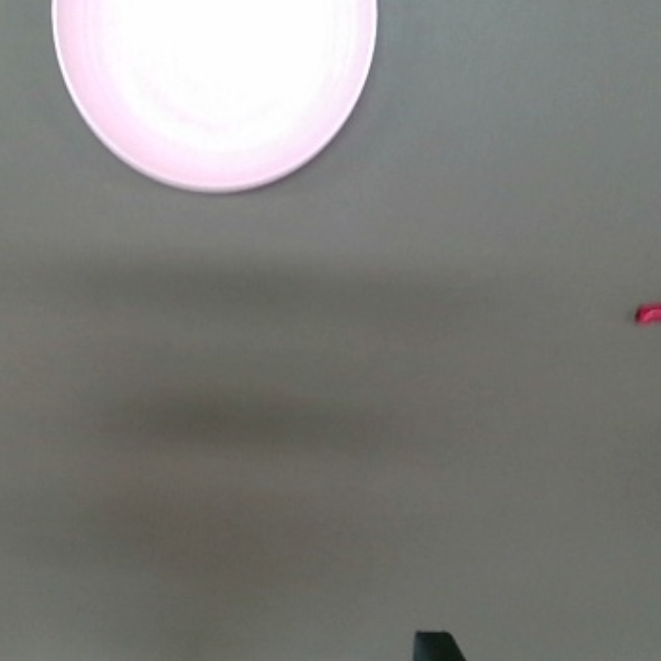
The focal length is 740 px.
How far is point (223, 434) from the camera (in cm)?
55.5
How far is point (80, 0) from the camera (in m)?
0.451
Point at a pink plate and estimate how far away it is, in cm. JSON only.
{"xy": [213, 37], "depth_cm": 45.9}
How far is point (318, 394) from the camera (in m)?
0.541
